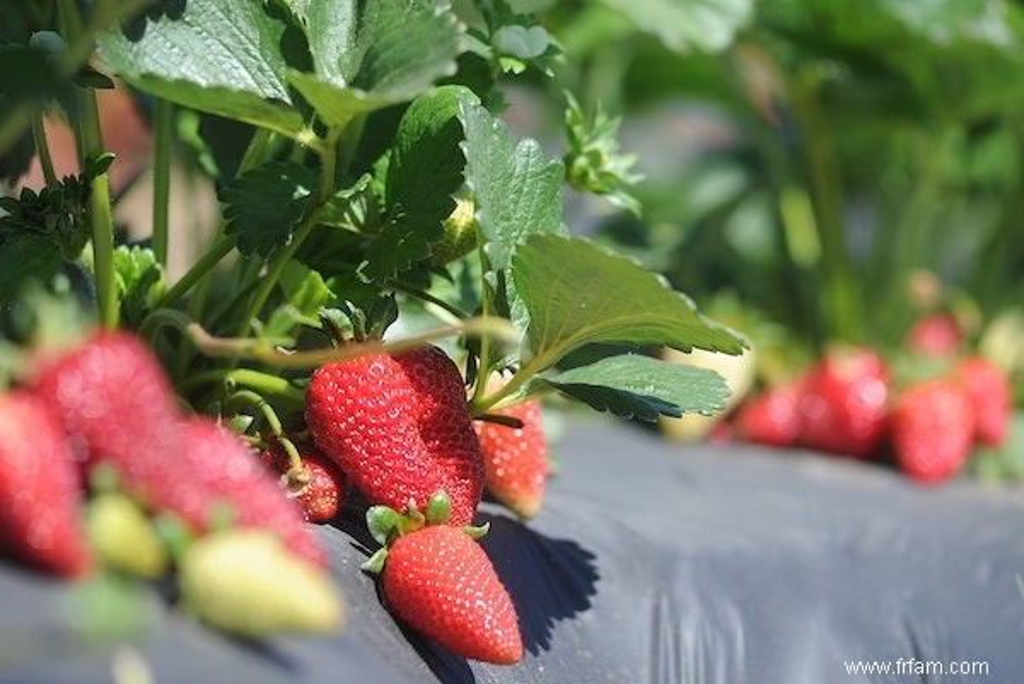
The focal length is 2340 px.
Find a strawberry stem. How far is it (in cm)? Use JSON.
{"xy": [337, 352], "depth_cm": 46.8}
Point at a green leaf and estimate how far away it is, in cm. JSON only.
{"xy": [603, 302], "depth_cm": 51.6}
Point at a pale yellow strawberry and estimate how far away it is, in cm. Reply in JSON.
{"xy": [256, 585], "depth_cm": 42.1}
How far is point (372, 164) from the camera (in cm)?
56.9
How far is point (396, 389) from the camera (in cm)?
53.2
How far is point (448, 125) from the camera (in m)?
0.548
